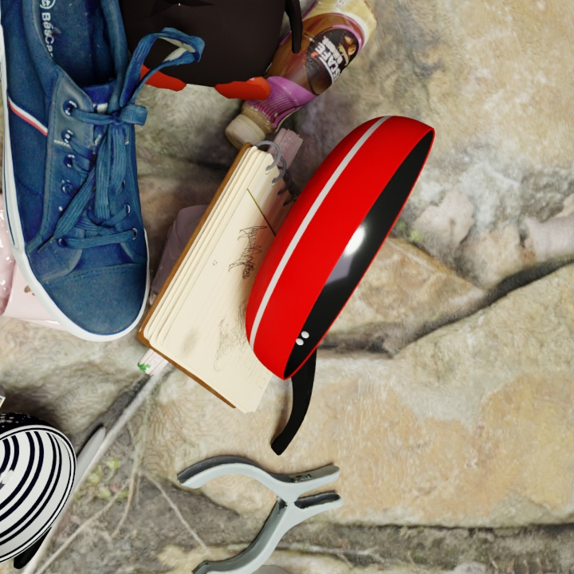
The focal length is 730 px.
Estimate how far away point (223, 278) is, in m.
0.573
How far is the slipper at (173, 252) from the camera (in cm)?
61.1
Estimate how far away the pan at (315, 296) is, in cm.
58.8
